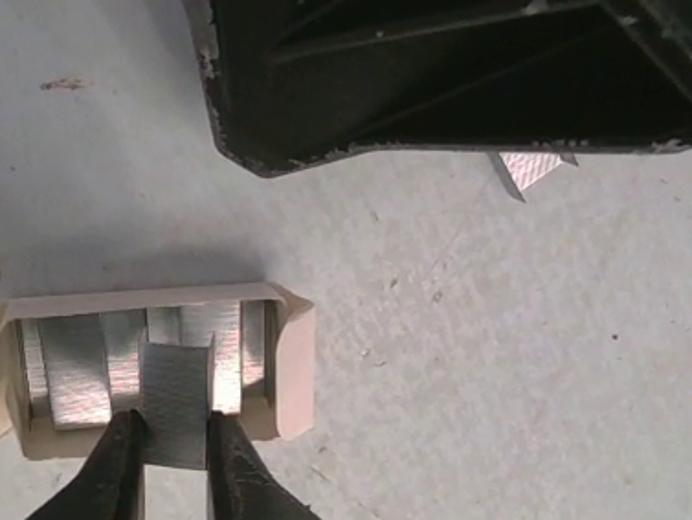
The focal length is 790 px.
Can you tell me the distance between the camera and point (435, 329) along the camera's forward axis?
18.0 cm

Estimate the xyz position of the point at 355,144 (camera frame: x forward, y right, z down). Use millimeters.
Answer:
(124, 1, -17)

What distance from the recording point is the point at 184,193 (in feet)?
0.50

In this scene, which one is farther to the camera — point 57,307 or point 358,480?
point 358,480

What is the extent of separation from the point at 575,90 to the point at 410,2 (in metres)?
0.02

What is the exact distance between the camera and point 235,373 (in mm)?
158

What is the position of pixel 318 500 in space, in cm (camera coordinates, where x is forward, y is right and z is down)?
(18.6, -0.7, 5.7)

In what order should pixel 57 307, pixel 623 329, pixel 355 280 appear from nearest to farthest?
1. pixel 57 307
2. pixel 355 280
3. pixel 623 329

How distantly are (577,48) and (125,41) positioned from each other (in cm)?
8.0

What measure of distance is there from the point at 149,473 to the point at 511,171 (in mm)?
100

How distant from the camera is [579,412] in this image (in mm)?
199

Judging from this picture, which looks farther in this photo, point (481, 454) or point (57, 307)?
point (481, 454)

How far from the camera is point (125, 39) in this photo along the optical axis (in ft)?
0.46

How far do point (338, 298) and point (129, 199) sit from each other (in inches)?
1.94

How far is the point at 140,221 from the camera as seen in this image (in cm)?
15.2

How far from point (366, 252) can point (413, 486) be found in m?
0.06

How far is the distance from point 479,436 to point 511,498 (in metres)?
0.02

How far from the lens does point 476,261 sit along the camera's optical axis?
178 mm

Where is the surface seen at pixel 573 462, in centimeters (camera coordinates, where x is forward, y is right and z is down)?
(20.4, 5.4, 5.0)

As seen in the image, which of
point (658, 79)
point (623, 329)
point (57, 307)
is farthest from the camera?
point (623, 329)

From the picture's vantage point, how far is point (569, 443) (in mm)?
202

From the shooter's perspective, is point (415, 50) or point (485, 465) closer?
point (415, 50)

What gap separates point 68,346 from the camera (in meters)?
0.14
